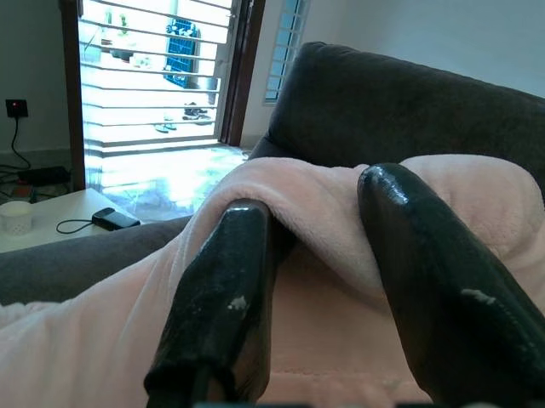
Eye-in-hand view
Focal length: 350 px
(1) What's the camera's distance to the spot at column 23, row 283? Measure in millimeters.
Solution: roughly 450 millimeters
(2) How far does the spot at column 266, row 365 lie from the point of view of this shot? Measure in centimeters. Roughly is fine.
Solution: roughly 7 centimeters
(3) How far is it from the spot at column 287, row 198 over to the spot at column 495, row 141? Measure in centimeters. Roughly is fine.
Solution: roughly 45 centimeters
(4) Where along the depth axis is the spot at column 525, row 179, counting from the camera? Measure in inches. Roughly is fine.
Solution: roughly 4 inches
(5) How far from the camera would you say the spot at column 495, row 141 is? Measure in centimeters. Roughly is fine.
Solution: roughly 43 centimeters
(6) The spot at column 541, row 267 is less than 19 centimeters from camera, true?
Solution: yes
